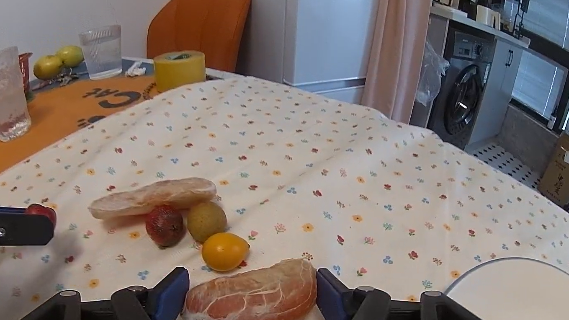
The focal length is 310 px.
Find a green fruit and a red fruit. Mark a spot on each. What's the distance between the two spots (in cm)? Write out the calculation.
Green fruit: pixel (206, 221), depth ≈ 20.1 cm
Red fruit: pixel (164, 225), depth ≈ 19.7 cm
Gap in the image plane ≈ 2.7 cm
Depth gap = 20.1 - 19.7 = 0.4 cm
Total distance = √(gap in the image plane² + depth gap²) = √(2.7² + 0.4²) = 2.7 cm
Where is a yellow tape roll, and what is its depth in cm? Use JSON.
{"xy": [179, 69], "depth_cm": 41.8}
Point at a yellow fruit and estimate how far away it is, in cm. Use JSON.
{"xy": [224, 251], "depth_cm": 18.4}
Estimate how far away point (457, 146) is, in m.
1.620
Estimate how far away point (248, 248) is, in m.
0.195
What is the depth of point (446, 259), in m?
0.198
